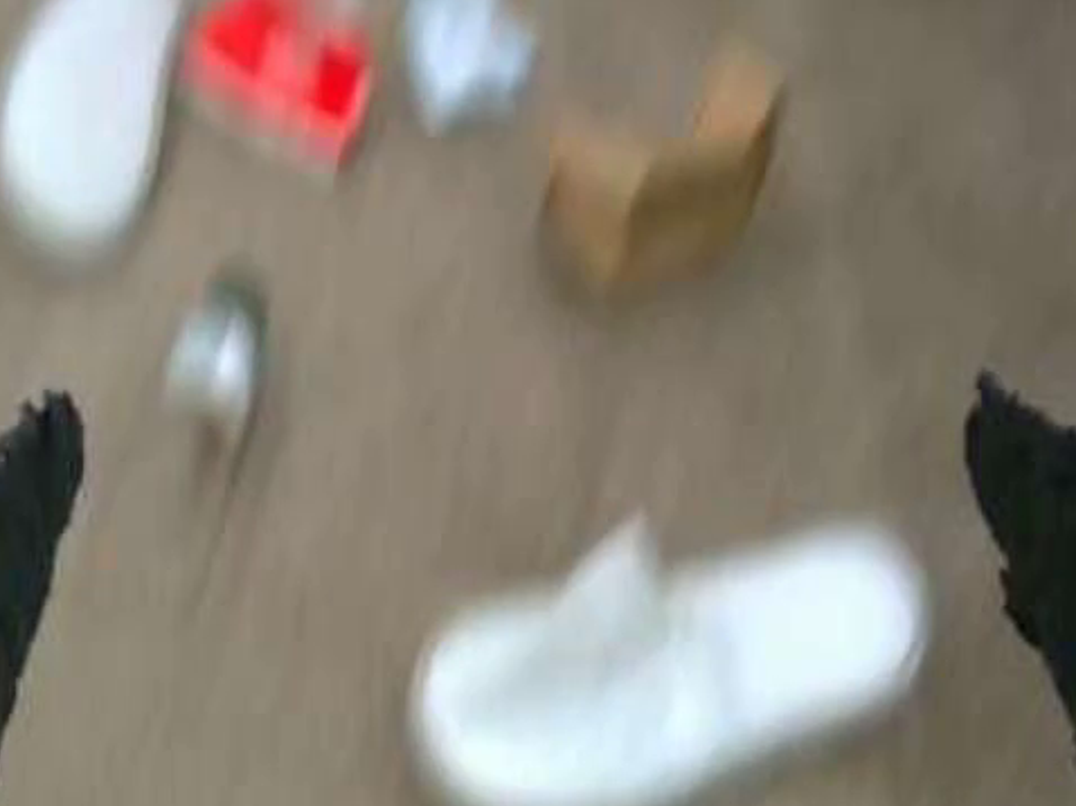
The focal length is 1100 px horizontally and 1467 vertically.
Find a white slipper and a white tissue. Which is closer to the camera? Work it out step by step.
White slipper: at (579, 710), depth ≈ 51.5 cm
White tissue: at (467, 46), depth ≈ 84.3 cm
Depths: 51.5 < 84.3
Closer to the camera: white slipper
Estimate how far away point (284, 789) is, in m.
0.529
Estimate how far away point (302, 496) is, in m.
0.627
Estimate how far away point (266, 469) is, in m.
0.636
